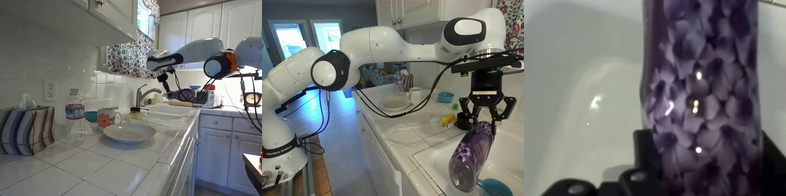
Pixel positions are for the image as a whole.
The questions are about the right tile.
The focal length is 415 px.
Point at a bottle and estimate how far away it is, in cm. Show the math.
Location: (703, 41)
Edges: (643, 71), (756, 68)
Span in pixels = sqrt((756 - 643)^2 + (71 - 68)^2) = 113 px
True span: about 4.0 cm
Depth = focal length * true span / span in pixels = 415 * 4.0 / 113 = 14.7 cm
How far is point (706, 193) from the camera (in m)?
0.143
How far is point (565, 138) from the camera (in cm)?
55.3
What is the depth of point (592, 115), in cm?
54.9
